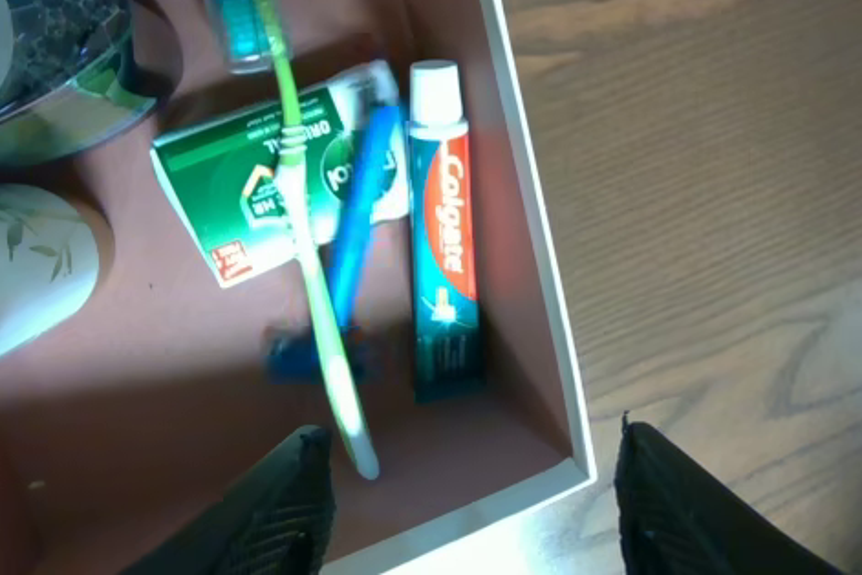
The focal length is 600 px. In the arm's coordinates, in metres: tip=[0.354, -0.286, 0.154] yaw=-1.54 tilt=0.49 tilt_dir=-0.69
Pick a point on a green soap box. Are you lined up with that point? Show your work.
Green soap box: at (247, 191)
Where the gripper would land: (342, 303)
Error right in the picture ~ -0.033 m
Error up in the picture ~ 0.041 m
Picture right, in the arm's axes = (cos(yaw), sin(yaw)) = (cos(-1.54), sin(-1.54)) = (0.031, -1.000)
Picture up, in the arm's axes = (-sin(yaw), cos(yaw)) = (1.000, 0.031)
Move = error right * picture right + error up * picture up = -0.033 * (0.031, -1.000) + 0.041 * (1.000, 0.031) = (0.040, 0.034) m
Target = tip + move = (0.354, -0.286) + (0.040, 0.034) = (0.394, -0.252) m
Distance to move = sqrt(0.040**2 + 0.034**2) = 0.052 m
Lined up (within 0.02 m)? 0.052 >= 0.02, so no
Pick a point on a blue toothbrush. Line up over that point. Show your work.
Blue toothbrush: at (352, 229)
Where the gripper would land: (342, 303)
Error right in the picture ~ 0.003 m
Error up in the picture ~ 0.027 m
Picture right, in the arm's axes = (cos(yaw), sin(yaw)) = (cos(-1.54), sin(-1.54)) = (0.031, -1.000)
Picture up, in the arm's axes = (-sin(yaw), cos(yaw)) = (1.000, 0.031)
Move = error right * picture right + error up * picture up = 0.003 * (0.031, -1.000) + 0.027 * (1.000, 0.031) = (0.027, -0.002) m
Target = tip + move = (0.354, -0.286) + (0.027, -0.002) = (0.381, -0.288) m
Distance to move = sqrt(0.027**2 + (-0.002)**2) = 0.027 m
Lined up to begin with (within 0.02 m)? 0.027 >= 0.02, so no
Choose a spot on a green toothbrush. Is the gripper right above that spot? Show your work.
Green toothbrush: at (312, 264)
Where the gripper would land: (342, 303)
Error right in the picture ~ -0.012 m
Error up in the picture ~ 0.015 m
Picture right, in the arm's axes = (cos(yaw), sin(yaw)) = (cos(-1.54), sin(-1.54)) = (0.031, -1.000)
Picture up, in the arm's axes = (-sin(yaw), cos(yaw)) = (1.000, 0.031)
Move = error right * picture right + error up * picture up = -0.012 * (0.031, -1.000) + 0.015 * (1.000, 0.031) = (0.015, 0.012) m
Target = tip + move = (0.354, -0.286) + (0.015, 0.012) = (0.369, -0.274) m
Distance to move = sqrt(0.015**2 + 0.012**2) = 0.019 m
Lined up (within 0.02 m)? 0.019 < 0.02, so yes
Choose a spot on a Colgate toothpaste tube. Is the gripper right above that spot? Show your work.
Colgate toothpaste tube: at (441, 229)
Where the gripper would land: (342, 303)
Error right in the picture ~ 0.035 m
Error up in the picture ~ 0.027 m
Picture right, in the arm's axes = (cos(yaw), sin(yaw)) = (cos(-1.54), sin(-1.54)) = (0.031, -1.000)
Picture up, in the arm's axes = (-sin(yaw), cos(yaw)) = (1.000, 0.031)
Move = error right * picture right + error up * picture up = 0.035 * (0.031, -1.000) + 0.027 * (1.000, 0.031) = (0.028, -0.034) m
Target = tip + move = (0.354, -0.286) + (0.028, -0.034) = (0.382, -0.320) m
Distance to move = sqrt(0.028**2 + (-0.034)**2) = 0.044 m
Lined up (within 0.02 m)? 0.044 >= 0.02, so no
